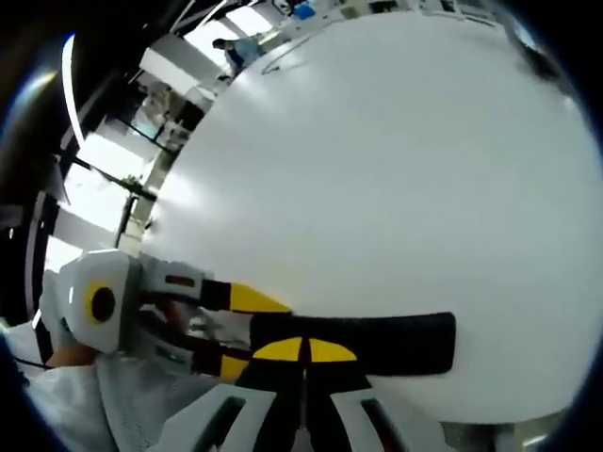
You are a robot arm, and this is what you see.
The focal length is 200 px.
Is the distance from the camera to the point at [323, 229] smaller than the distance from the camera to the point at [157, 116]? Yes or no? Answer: Yes.
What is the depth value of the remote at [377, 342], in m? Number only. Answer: 0.099
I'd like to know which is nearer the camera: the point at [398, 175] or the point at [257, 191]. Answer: point at [398, 175]
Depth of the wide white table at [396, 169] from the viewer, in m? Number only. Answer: 0.146
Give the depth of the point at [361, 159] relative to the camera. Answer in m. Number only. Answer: 0.168
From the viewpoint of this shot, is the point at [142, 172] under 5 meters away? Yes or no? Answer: Yes.
